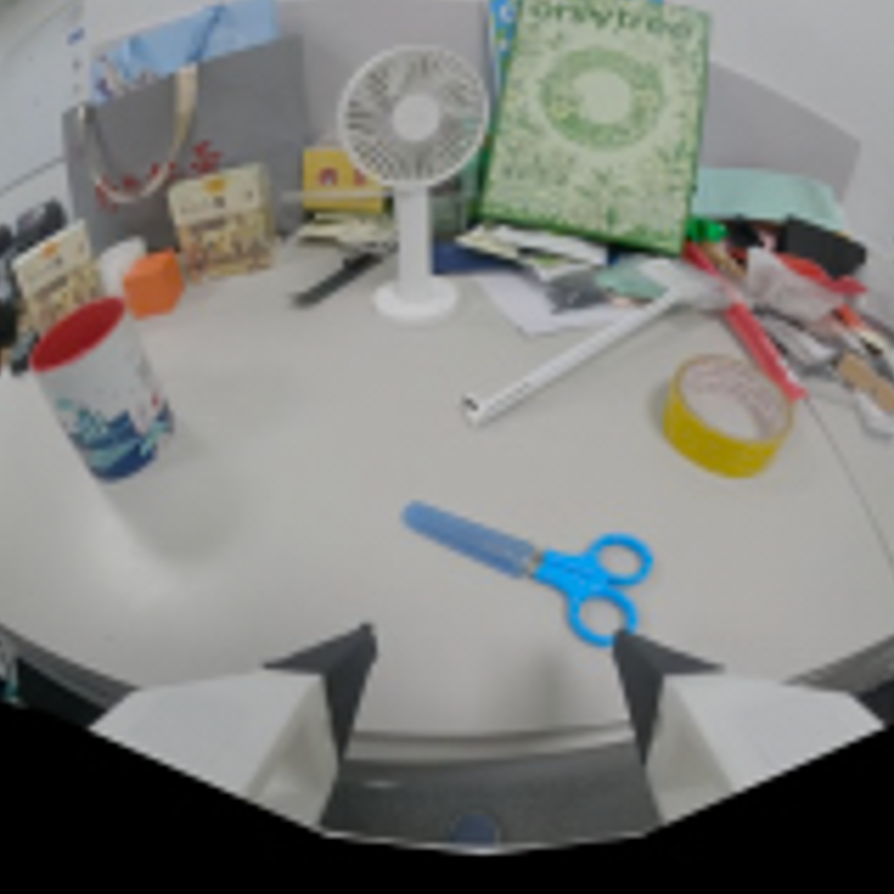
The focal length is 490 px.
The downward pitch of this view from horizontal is 47 deg.
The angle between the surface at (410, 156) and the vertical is 6 deg.
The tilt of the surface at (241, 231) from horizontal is 87 deg.
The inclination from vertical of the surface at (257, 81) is 2 deg.
